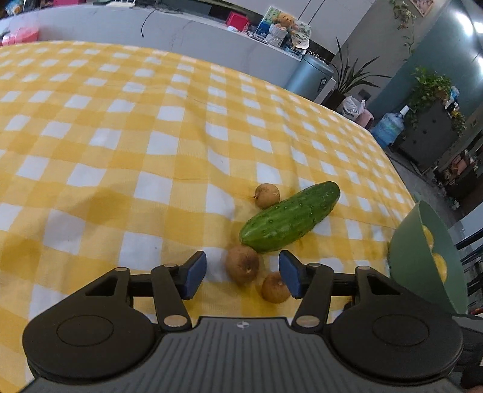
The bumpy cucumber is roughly 35 millimeters across.
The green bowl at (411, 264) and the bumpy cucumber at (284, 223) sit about 186 millimeters from each other.
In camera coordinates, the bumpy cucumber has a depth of 180 millimeters.
